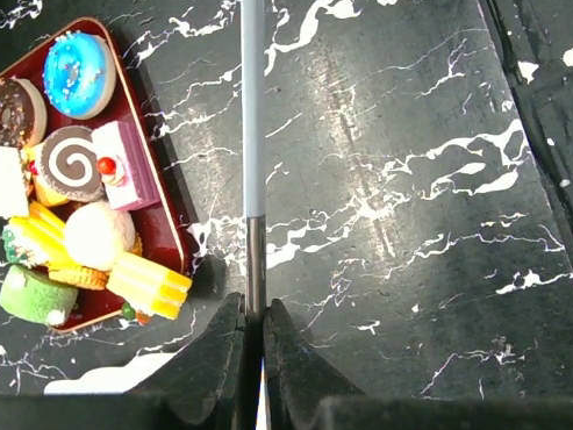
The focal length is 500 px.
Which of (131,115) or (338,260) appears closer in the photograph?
(338,260)

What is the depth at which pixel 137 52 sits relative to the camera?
0.417m

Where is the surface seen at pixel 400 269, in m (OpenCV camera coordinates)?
(0.078, 0.037, 0.347)

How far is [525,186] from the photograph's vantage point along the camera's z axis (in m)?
0.319

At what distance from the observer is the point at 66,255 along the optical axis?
40.7 cm

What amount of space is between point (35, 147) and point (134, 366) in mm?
197

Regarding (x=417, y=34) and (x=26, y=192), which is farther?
(x=26, y=192)

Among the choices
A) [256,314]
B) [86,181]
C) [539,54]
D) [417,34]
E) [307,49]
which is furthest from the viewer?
[86,181]

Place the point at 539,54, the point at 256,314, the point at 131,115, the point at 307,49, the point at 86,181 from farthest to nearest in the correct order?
the point at 131,115
the point at 86,181
the point at 307,49
the point at 539,54
the point at 256,314

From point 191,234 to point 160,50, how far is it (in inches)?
5.92

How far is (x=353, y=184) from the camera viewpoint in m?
0.357

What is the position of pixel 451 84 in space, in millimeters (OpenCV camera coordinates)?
(106, -84, 333)

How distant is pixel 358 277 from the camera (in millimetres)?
357

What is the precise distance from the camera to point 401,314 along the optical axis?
0.348 metres

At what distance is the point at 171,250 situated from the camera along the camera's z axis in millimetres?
406

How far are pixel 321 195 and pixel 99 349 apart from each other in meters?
0.250

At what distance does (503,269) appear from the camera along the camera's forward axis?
324mm

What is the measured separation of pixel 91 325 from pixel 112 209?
0.402 ft

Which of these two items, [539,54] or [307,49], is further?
[307,49]

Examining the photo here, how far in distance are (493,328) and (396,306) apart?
0.205 ft

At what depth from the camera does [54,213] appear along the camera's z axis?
1.452 ft

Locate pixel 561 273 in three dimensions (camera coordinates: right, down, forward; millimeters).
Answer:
(169, 36, 313)

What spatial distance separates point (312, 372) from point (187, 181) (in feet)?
1.093
